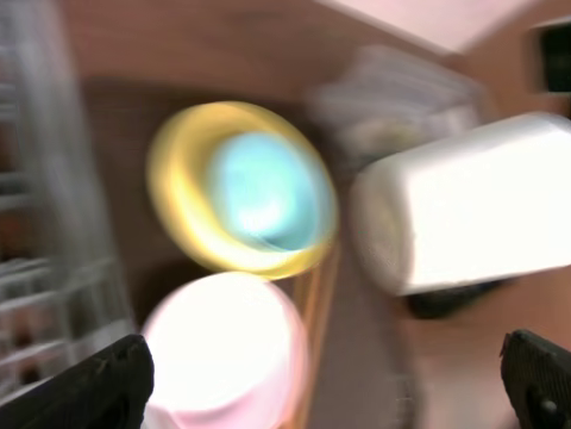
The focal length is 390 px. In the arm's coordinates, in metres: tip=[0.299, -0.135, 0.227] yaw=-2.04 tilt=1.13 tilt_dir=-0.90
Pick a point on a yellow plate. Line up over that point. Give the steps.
Yellow plate: pixel (192, 136)
Going straight down, the gripper lands at: (79, 396)
Offset right in the image: about 0.031 m
Offset up in the image: about 0.226 m
Image right, in the arm's axes = (cos(yaw), sin(yaw)) = (cos(-2.04), sin(-2.04)) = (-0.452, -0.892)
Image up, in the arm's axes = (-sin(yaw), cos(yaw)) = (0.892, -0.452)
Move = offset right * image right + offset up * image up = 0.031 * (-0.452, -0.892) + 0.226 * (0.892, -0.452) = (0.188, -0.130) m
Goal = tip + move = (0.299, -0.135) + (0.188, -0.130) = (0.487, -0.265) m
Length of the move = sqrt(0.188^2 + (-0.130)^2) = 0.229 m
Lined up already (within 0.02 m)? 0.229 >= 0.02, so no
